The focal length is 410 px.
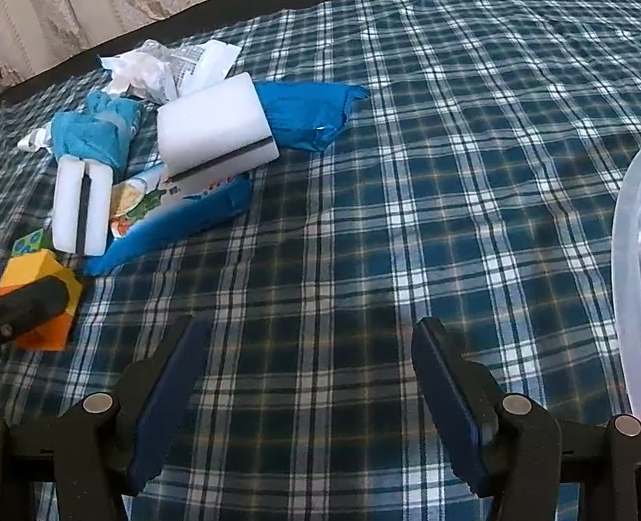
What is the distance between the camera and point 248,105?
172mm

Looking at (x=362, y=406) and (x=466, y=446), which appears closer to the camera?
(x=466, y=446)

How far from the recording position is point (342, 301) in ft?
0.537

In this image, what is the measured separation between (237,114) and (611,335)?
18.2 cm

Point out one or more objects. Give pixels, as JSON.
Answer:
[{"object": "clear plastic bowl", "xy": [636, 229]}]

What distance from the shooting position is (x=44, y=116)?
1.197ft

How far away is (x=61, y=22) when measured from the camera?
40.6 cm

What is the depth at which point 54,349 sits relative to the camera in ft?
0.547

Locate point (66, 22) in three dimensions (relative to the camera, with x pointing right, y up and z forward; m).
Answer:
(-0.348, 0.315, 0.409)

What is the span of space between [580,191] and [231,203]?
0.171m

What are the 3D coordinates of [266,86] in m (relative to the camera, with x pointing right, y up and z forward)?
(-0.033, 0.105, 0.232)

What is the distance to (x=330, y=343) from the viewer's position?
155 millimetres

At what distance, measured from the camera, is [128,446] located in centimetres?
6.7

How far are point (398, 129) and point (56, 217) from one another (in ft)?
0.622

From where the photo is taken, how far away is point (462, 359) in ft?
0.296

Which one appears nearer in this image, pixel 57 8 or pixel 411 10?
pixel 411 10

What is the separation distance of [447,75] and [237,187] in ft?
0.517

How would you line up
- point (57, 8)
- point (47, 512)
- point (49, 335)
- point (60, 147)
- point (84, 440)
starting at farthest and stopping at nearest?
point (57, 8)
point (60, 147)
point (49, 335)
point (47, 512)
point (84, 440)
